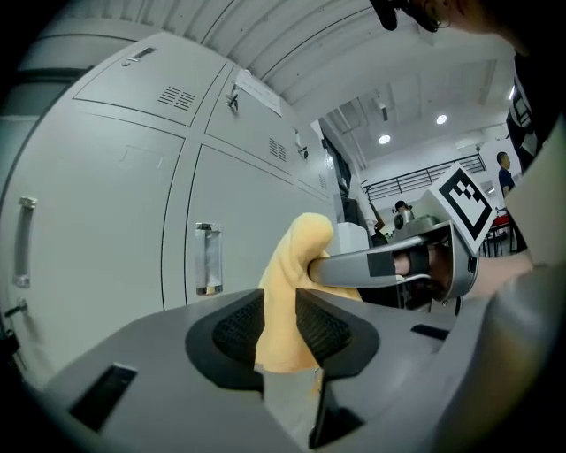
Question: Report the depth value at point 322,181.
1. 89 centimetres 2. 57 centimetres
Answer: 2.

Question: What's the camera depth reading for point 190,221?
1. 17 centimetres 2. 8 centimetres
Answer: 1.

Question: From where this photo was taken, how far away is point 305,206?
1. 42 centimetres 2. 78 centimetres
Answer: 1.

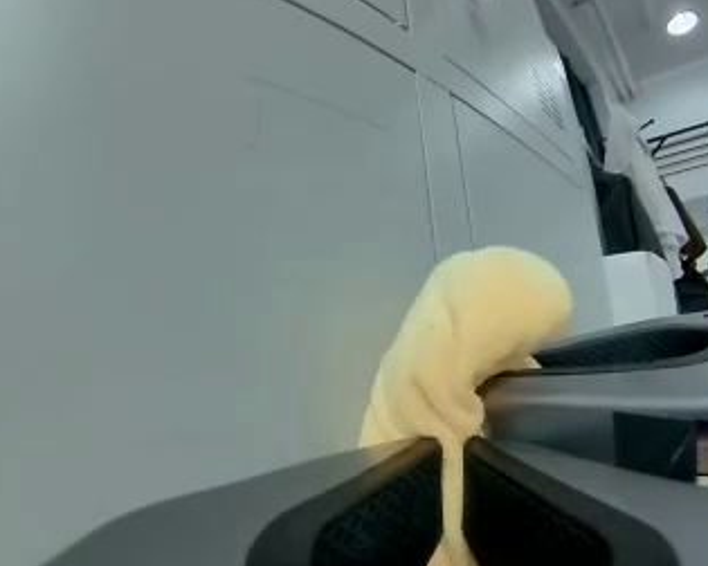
Question: Report the depth value at point 594,223.
1. 67 centimetres 2. 34 centimetres 3. 94 centimetres 4. 48 centimetres
Answer: 2.

Question: What's the camera depth reading for point 502,367?
1. 3 centimetres 2. 6 centimetres 3. 2 centimetres 4. 10 centimetres
Answer: 4.

Question: From where this photo was taken, how far away is point 270,459?
1. 10 centimetres 2. 6 centimetres 3. 3 centimetres
Answer: 1.

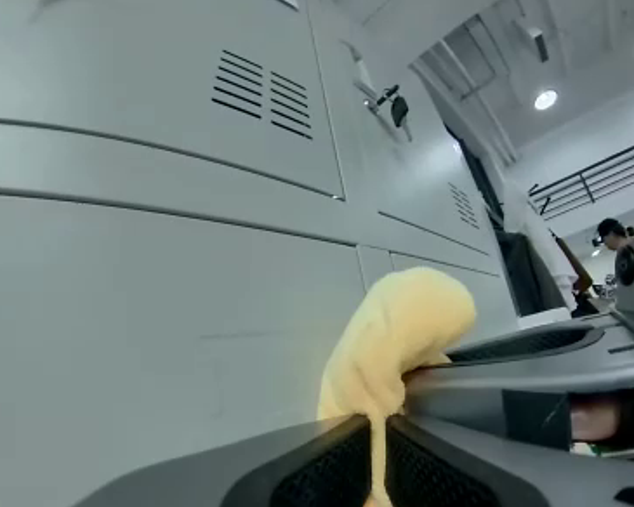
Question: Report the depth value at point 561,155.
1. 687 centimetres 2. 261 centimetres 3. 160 centimetres 4. 423 centimetres
Answer: 4.

Question: What's the camera depth reading for point 469,124?
1. 417 centimetres 2. 876 centimetres
Answer: 1.

Question: From where this photo was taken, how far away is point 184,155?
1. 11 centimetres 2. 5 centimetres 3. 7 centimetres 4. 3 centimetres
Answer: 1.

